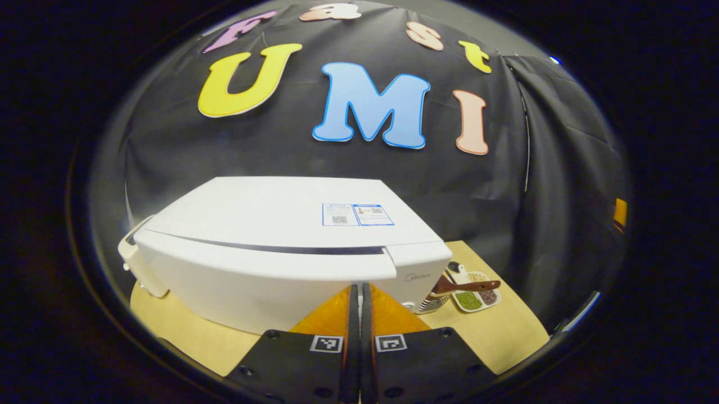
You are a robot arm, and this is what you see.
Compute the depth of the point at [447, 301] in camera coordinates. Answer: Close to 15.1 inches.
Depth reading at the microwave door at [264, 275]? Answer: It's about 4.9 inches away.
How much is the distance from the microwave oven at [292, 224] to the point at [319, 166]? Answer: Around 14.3 inches, point to point.
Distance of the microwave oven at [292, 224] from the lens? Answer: Maybe 7.6 inches.
